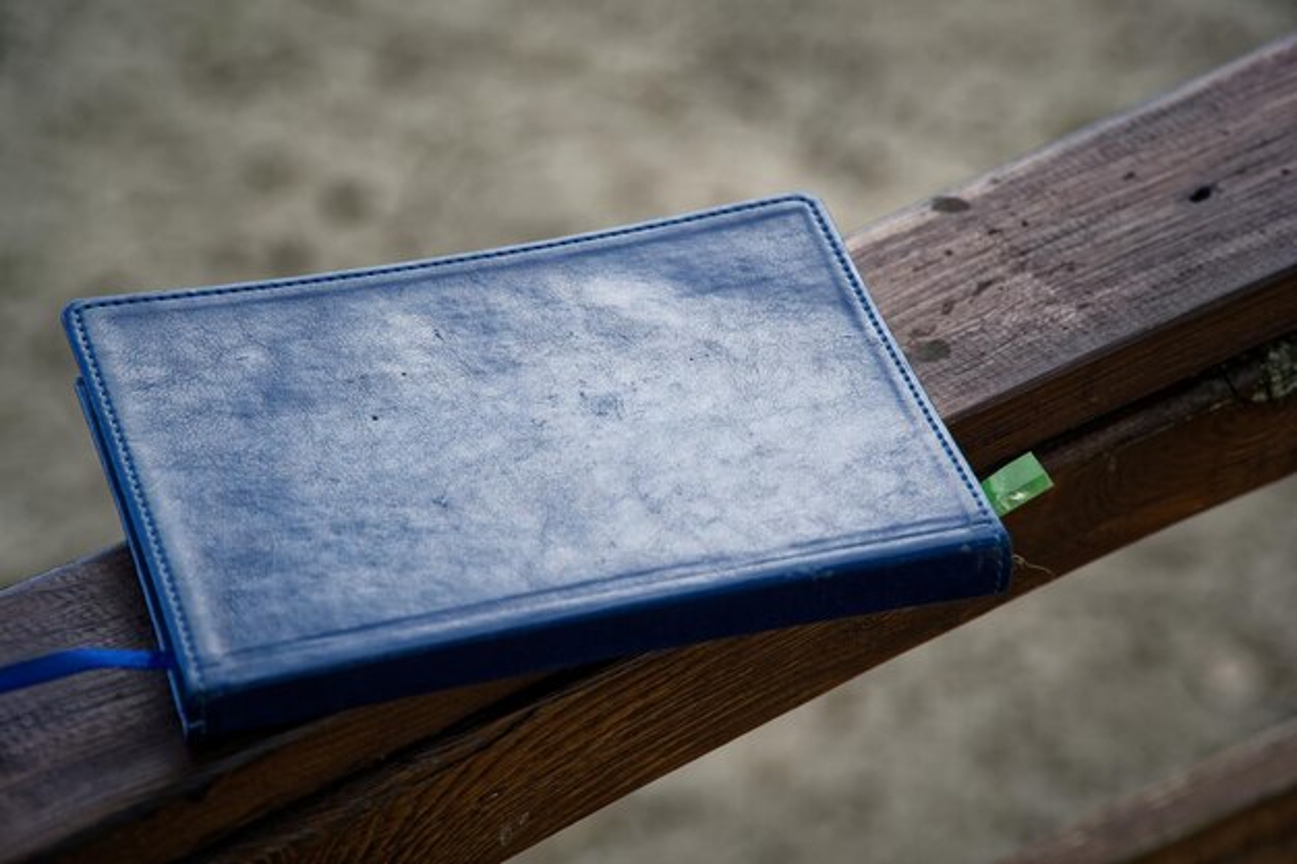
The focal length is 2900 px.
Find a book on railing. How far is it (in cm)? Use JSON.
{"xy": [521, 463], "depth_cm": 71.8}
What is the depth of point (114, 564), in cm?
72.5
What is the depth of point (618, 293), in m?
0.774
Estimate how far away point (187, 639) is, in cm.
66.8
